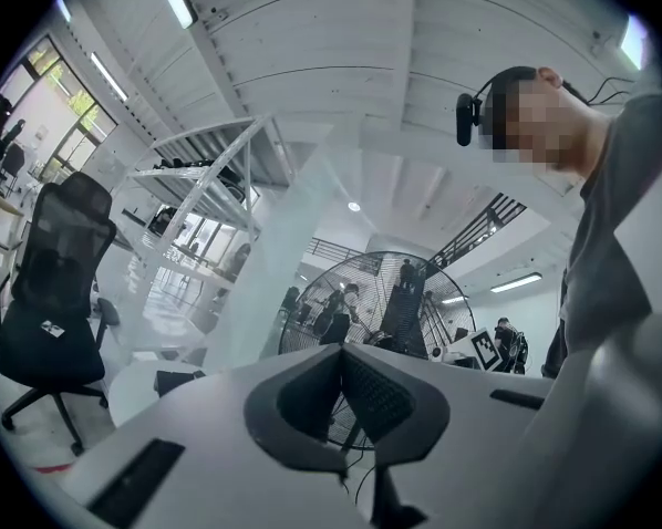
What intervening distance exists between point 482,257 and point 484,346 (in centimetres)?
308.1

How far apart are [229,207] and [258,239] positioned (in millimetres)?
296

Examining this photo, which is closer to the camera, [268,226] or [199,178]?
[199,178]

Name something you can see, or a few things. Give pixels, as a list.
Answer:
- telephone [179, 380]

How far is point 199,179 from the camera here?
0.56 meters

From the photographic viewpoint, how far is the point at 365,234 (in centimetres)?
571.3

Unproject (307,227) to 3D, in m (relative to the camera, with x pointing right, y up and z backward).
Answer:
(-0.150, 0.232, -1.028)

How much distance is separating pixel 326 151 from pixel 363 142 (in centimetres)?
50.3

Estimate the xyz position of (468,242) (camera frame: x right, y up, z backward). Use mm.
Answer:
(3232, 494, -3225)

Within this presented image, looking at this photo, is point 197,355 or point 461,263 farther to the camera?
point 461,263

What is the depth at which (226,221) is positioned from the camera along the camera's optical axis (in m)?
1.23

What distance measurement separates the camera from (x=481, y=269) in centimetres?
228.2

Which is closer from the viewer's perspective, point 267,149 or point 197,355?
point 197,355

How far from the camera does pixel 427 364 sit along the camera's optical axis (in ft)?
0.24

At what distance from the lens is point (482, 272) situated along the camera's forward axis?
235.2cm

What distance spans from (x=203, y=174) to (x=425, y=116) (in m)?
1.73

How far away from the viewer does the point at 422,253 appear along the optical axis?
5163 millimetres

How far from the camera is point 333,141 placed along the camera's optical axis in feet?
3.89
